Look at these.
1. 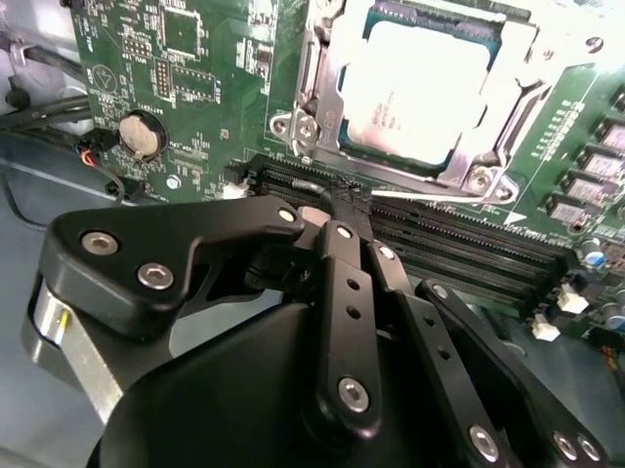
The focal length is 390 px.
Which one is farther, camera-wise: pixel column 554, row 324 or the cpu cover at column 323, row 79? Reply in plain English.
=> Pixel column 554, row 324 is more distant.
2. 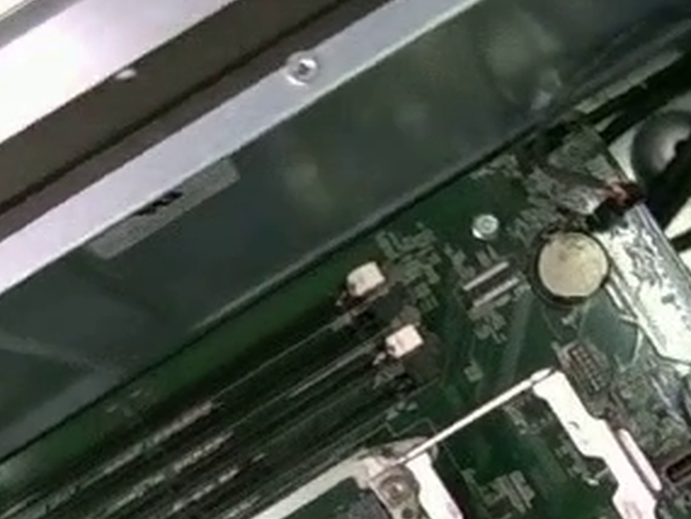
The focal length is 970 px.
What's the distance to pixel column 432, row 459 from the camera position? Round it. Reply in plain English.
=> I'd say 28 cm.
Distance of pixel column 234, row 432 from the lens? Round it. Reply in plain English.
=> It's 28 cm away.
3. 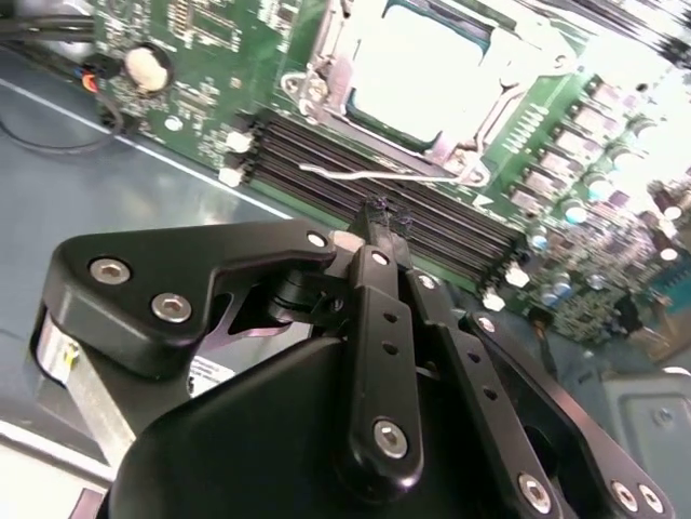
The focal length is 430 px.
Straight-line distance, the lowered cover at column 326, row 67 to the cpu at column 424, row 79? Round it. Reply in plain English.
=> My estimate is 4 cm.
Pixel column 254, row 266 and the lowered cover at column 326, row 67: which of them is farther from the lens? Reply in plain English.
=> That's the lowered cover at column 326, row 67.
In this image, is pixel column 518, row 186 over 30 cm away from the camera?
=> no
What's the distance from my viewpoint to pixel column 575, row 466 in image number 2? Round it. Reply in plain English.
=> It's about 27 cm away.
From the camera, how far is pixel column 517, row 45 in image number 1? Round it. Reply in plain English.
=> Its depth is about 12 cm.
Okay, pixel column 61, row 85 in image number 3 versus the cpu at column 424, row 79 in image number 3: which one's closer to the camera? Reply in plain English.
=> It's the cpu at column 424, row 79 in image number 3.
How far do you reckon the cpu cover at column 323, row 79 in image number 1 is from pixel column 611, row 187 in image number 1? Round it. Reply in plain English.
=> My estimate is 11 cm.
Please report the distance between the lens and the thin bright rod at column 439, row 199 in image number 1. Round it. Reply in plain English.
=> I'd say 16 cm.
